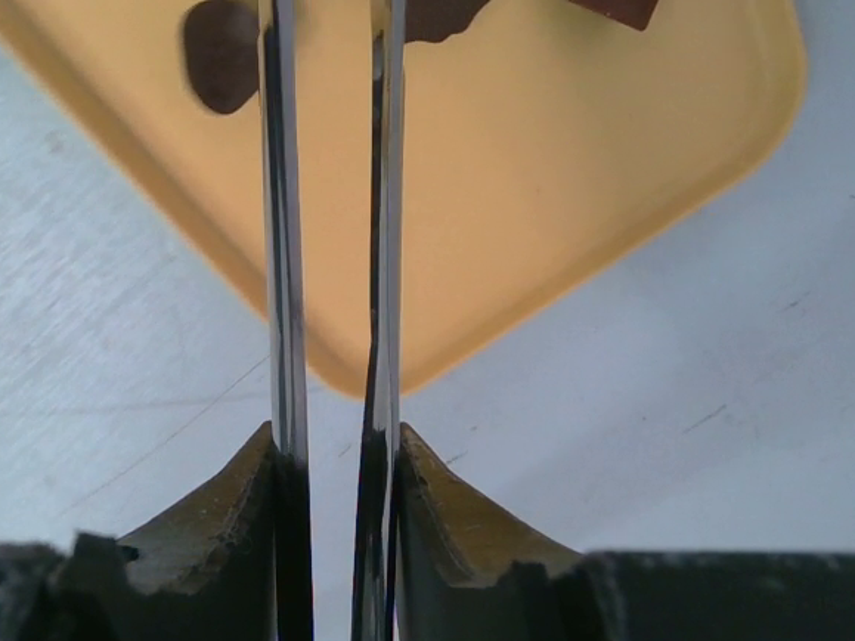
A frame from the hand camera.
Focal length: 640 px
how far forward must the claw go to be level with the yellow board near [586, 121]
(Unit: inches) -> Roughly 5.7 in ahead of the tips.
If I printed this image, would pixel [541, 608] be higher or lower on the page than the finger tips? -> Pixel [541, 608] is lower in the image.
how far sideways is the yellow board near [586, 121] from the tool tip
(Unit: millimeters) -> 97 mm right, approximately.
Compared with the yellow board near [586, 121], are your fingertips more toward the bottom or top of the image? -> The fingertips are closer to the bottom edge than the yellow board near [586, 121].
